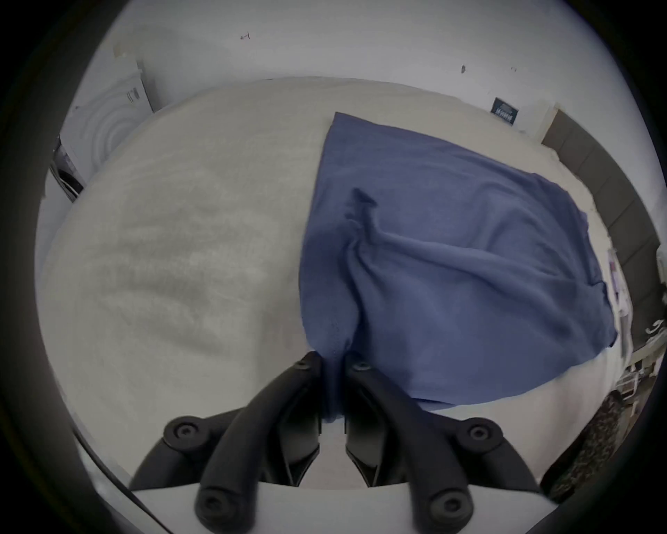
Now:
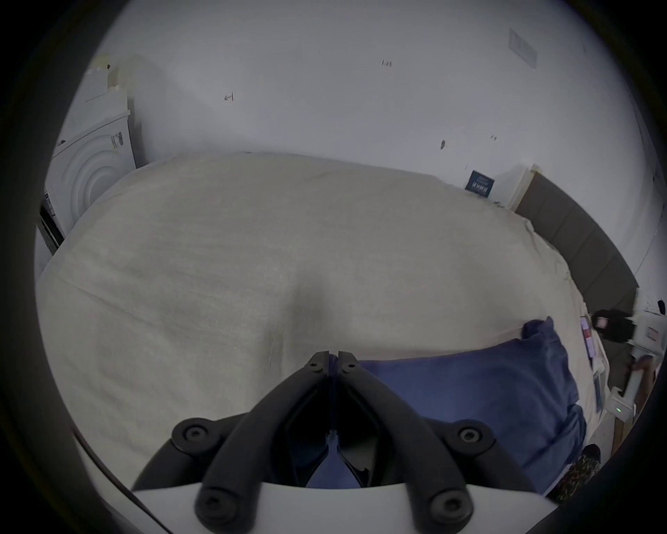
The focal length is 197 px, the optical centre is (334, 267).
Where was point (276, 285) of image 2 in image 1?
[318, 126]
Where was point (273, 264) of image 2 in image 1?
[313, 118]
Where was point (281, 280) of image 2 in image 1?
[322, 124]
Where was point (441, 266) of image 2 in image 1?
[468, 139]
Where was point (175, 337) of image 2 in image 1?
[216, 167]
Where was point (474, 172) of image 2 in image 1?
[497, 99]
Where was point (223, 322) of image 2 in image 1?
[267, 148]
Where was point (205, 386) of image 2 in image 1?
[244, 189]
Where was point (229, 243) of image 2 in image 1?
[268, 113]
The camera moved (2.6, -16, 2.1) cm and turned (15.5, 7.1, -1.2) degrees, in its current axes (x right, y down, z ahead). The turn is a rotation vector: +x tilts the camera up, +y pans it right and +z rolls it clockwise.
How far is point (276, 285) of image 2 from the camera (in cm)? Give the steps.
Same point in image 1: (318, 126)
Lens distortion: too large to triangulate
Depth by eye ≈ 25.9 cm
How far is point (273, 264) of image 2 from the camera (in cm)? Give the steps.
Same point in image 1: (313, 118)
Lens distortion: too large to triangulate
Depth by eye ≈ 28.3 cm
